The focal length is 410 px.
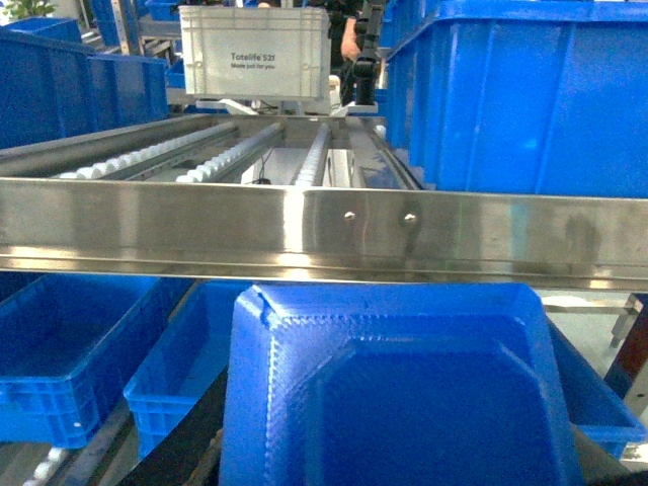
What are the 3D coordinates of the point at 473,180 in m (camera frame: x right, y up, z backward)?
(0.129, 0.067, -0.378)

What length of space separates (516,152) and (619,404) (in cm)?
57.1

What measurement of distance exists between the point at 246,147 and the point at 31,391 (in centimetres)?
56.9

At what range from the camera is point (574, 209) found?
368 mm

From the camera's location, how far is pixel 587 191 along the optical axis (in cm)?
38.1

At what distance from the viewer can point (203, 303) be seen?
39.05 inches

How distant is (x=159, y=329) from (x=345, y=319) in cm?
106.5

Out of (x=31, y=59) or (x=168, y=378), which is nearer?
(x=31, y=59)

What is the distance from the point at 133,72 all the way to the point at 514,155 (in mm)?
966

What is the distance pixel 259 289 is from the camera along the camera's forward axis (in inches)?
2.86

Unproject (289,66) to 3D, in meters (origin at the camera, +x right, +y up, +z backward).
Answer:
(-0.135, 0.571, -1.241)

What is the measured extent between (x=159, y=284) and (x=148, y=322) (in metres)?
0.10

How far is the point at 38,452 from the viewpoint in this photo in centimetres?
75.3

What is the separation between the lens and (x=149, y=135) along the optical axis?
0.87m

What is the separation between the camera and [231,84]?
1.27 m

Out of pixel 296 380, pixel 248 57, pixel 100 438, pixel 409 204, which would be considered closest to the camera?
pixel 296 380

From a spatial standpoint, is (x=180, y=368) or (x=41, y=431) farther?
(x=180, y=368)

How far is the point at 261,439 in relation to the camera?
0.06m

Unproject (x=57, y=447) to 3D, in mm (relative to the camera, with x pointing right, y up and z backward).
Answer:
(-503, -353, -742)

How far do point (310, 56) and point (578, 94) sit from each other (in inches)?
40.64

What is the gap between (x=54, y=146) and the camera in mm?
608

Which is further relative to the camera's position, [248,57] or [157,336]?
[248,57]

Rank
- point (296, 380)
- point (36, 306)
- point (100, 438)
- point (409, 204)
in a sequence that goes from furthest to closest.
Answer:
point (36, 306)
point (100, 438)
point (409, 204)
point (296, 380)
